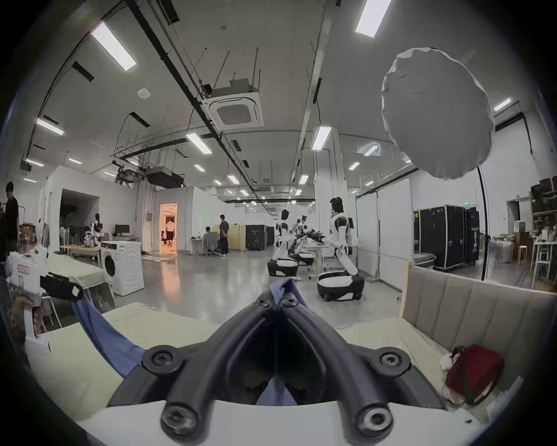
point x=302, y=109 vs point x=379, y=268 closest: Point x=379, y=268.
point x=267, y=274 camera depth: 3.91 m.
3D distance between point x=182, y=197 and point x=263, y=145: 4.31 m.
